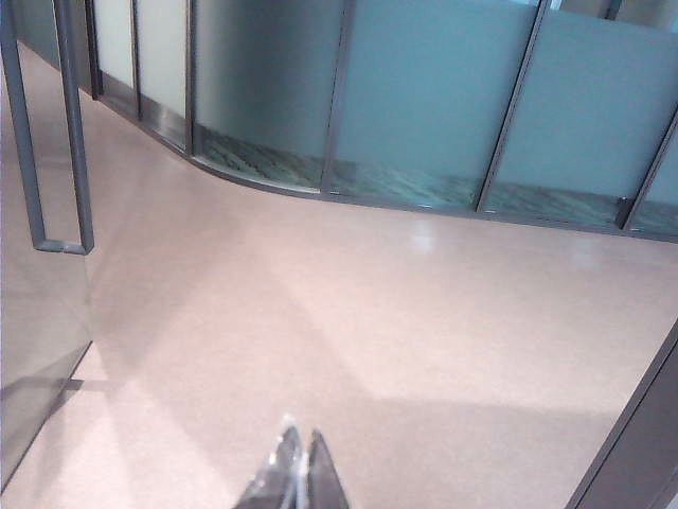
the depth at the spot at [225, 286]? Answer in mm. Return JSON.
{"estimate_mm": 1817}
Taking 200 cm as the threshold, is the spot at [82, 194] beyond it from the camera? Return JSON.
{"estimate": false}
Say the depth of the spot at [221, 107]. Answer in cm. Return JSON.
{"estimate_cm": 264.0}
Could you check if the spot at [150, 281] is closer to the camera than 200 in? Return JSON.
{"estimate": true}
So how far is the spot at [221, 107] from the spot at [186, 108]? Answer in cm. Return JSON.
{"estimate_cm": 26.6}
